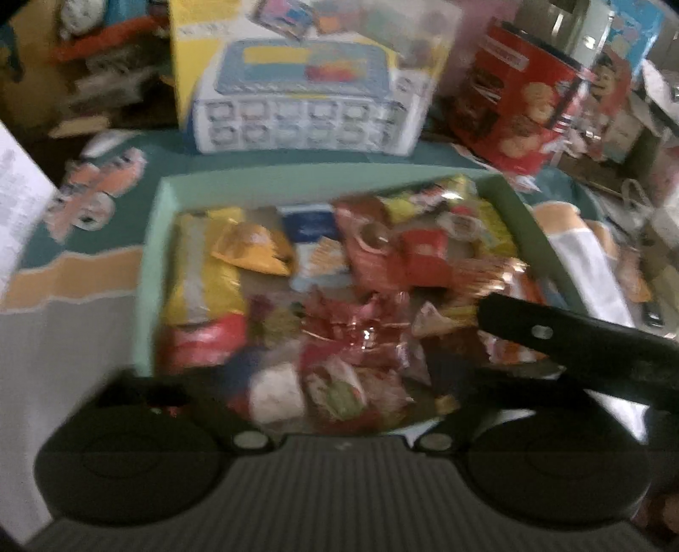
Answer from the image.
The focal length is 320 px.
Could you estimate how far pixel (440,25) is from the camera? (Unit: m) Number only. 0.255
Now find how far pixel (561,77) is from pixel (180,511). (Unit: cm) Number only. 51.2
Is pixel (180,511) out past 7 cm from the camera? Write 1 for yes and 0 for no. 0
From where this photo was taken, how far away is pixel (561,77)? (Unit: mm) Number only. 289
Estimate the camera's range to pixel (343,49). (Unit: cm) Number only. 28.0
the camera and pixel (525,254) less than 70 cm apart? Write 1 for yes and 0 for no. 1
